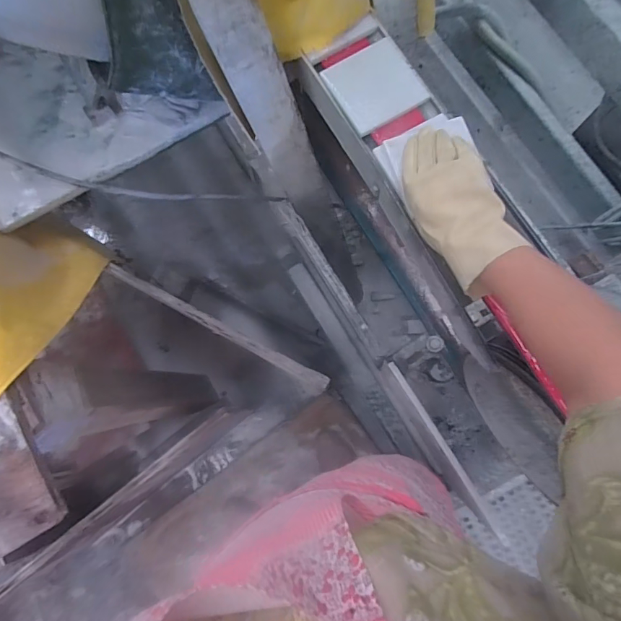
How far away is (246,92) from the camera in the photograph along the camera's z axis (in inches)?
20.80

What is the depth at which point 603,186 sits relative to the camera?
110.3 centimetres

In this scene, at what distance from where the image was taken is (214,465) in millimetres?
1215

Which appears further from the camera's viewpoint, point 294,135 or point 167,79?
point 294,135

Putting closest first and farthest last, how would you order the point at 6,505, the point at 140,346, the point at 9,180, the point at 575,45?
the point at 6,505
the point at 9,180
the point at 575,45
the point at 140,346

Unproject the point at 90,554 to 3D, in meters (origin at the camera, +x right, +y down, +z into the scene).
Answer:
(-0.607, 0.675, 1.182)

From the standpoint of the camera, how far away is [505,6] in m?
1.344

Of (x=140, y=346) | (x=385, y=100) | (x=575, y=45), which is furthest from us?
(x=140, y=346)

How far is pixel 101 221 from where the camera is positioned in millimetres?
1410

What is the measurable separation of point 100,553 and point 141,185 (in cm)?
108.0

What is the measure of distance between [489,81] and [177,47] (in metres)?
1.089

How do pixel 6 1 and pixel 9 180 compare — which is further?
pixel 9 180

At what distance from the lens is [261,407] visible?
1.221 meters

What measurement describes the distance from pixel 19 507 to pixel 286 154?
1.784ft

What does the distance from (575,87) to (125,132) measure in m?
1.383

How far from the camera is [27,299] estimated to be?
0.556m

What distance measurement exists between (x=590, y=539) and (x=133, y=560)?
1.360 m

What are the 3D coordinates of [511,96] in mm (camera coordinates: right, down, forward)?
(563, -599, 1198)

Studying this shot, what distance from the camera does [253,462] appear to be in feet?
3.966

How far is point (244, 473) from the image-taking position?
120.6cm

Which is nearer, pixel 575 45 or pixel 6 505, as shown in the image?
pixel 6 505

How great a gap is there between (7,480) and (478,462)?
109.6 centimetres

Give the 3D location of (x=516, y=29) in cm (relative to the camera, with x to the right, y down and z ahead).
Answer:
(65.6, -89.5, 136.3)
